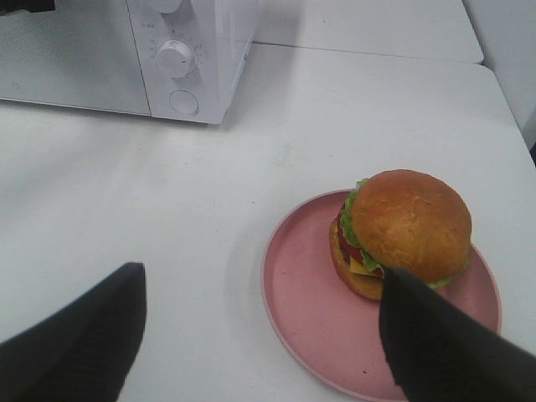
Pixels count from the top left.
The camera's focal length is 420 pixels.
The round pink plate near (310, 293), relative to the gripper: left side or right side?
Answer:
right
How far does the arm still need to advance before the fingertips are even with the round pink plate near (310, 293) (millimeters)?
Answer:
roughly 218 millimeters
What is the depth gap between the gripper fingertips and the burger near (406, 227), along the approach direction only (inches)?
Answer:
roughly 7 inches
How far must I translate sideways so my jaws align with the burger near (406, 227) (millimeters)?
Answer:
right by 106 millimeters
